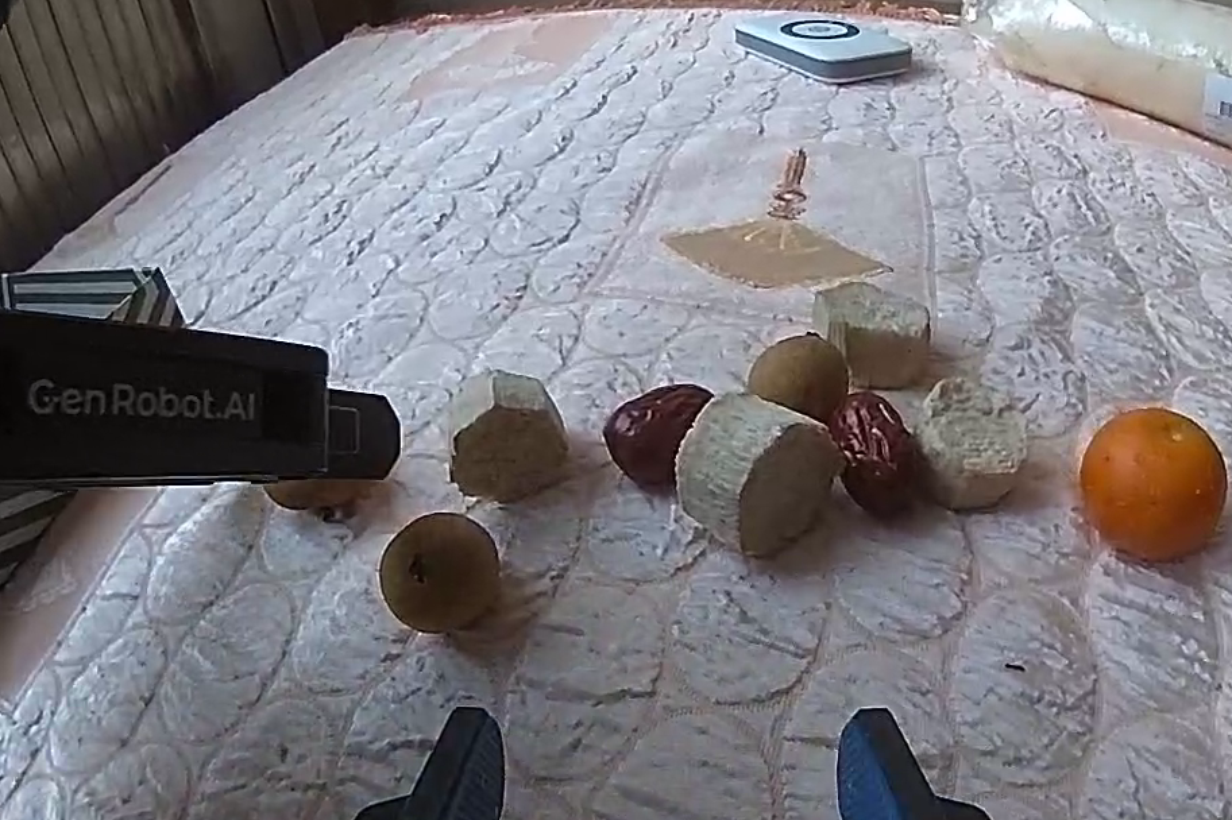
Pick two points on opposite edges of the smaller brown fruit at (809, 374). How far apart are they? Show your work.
Real size ≈ 2.2 cm
Opposite edges: (760, 355), (847, 389)
Apparent size = √((847 - 760)² + (389 - 355)²) = 93 px
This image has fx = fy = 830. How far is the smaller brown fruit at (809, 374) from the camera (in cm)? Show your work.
Distance from the camera = focal length · real size / apparent size = 830 · 2.2 / 93 = 19.6 cm
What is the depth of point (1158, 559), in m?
0.156
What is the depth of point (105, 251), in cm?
35.3
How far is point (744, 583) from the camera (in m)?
0.171
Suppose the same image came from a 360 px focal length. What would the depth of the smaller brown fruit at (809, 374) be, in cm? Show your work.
Distance from the camera = focal length · real size / apparent size = 360 · 2.2 / 93 = 8.5 cm
